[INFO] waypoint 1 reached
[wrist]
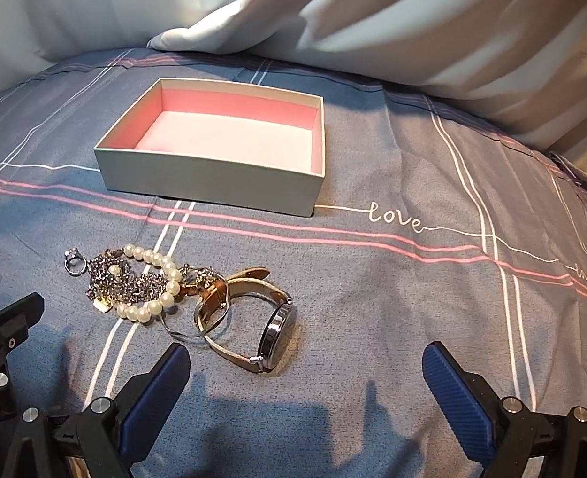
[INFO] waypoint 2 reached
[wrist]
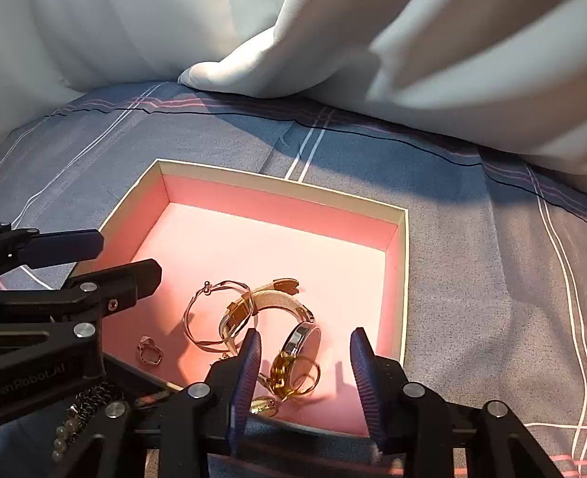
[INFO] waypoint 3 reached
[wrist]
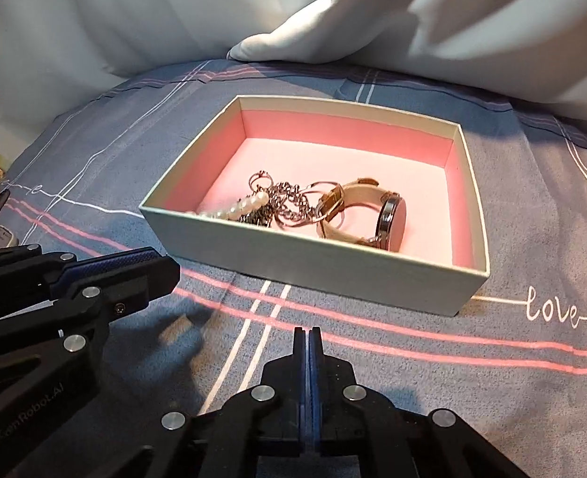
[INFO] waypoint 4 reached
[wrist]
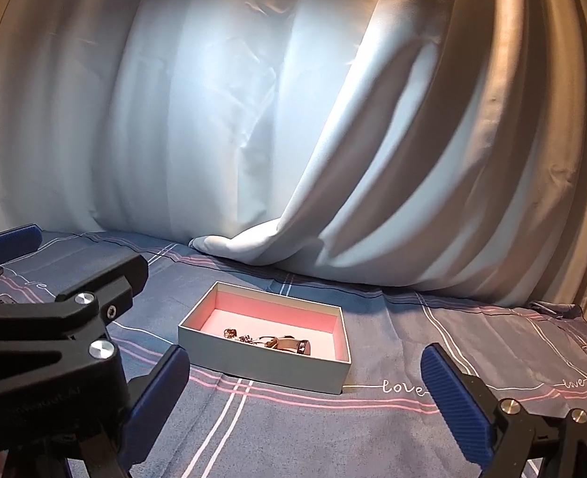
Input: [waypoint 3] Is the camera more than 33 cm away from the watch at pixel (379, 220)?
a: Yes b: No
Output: b: No
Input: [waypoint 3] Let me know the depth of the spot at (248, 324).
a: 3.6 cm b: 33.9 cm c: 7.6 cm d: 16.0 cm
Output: d: 16.0 cm
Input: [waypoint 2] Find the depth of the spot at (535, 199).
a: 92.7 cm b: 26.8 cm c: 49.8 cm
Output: b: 26.8 cm
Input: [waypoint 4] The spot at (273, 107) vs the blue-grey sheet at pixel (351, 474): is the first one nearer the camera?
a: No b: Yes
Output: a: No
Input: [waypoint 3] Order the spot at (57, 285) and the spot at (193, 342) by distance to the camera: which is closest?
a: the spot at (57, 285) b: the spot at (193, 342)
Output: a: the spot at (57, 285)
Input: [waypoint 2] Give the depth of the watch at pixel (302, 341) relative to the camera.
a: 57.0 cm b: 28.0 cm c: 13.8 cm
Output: c: 13.8 cm
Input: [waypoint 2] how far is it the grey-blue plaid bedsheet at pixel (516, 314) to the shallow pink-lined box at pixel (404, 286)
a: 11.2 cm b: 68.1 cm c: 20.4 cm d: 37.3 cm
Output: a: 11.2 cm
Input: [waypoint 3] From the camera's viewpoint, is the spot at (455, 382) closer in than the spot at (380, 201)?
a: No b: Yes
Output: b: Yes
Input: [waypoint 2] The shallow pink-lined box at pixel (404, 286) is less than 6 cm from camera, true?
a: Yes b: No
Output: b: No
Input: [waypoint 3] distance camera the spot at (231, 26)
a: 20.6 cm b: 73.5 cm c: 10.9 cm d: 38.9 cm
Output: d: 38.9 cm
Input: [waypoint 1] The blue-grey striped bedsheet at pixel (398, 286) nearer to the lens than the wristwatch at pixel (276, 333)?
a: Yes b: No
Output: b: No
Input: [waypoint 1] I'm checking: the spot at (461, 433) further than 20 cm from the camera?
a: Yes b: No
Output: b: No
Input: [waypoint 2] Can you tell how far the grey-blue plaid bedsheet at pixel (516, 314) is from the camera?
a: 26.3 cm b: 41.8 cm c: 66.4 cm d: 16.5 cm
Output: d: 16.5 cm
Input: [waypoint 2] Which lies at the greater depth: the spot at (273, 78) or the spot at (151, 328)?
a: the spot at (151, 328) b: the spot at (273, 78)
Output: b: the spot at (273, 78)
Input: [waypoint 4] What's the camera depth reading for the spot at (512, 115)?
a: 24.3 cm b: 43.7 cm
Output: b: 43.7 cm
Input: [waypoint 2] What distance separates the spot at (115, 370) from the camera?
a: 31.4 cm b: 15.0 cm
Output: b: 15.0 cm
